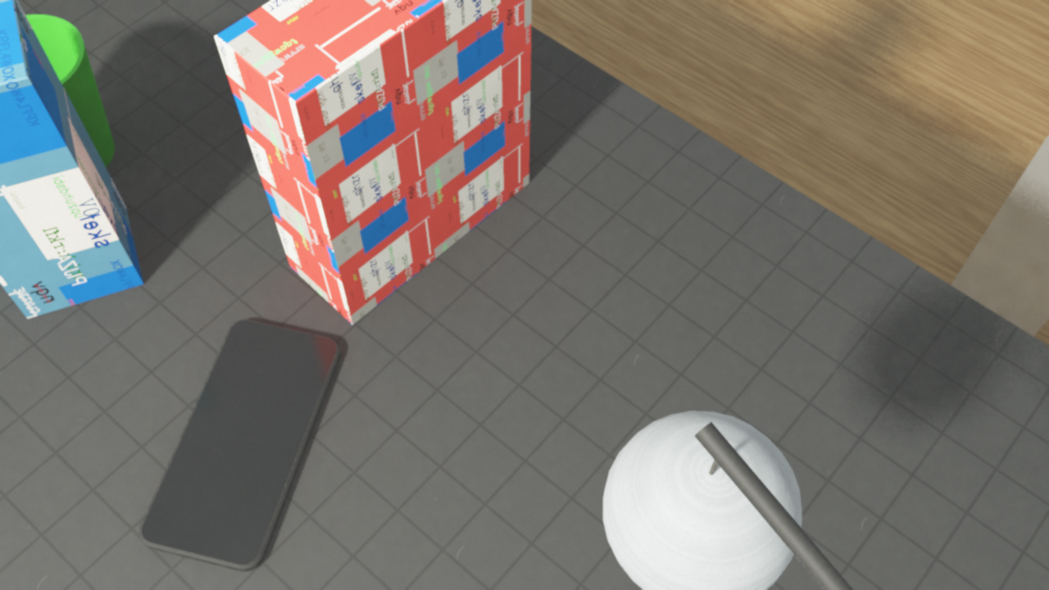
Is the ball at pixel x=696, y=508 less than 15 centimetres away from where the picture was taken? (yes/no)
no
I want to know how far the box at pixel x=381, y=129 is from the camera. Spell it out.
fifty-seven centimetres
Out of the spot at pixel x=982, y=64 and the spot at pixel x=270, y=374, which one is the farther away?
the spot at pixel x=982, y=64
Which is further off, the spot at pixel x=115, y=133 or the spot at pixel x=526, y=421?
the spot at pixel x=115, y=133
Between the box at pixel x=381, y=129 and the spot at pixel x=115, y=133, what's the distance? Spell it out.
twenty-nine centimetres
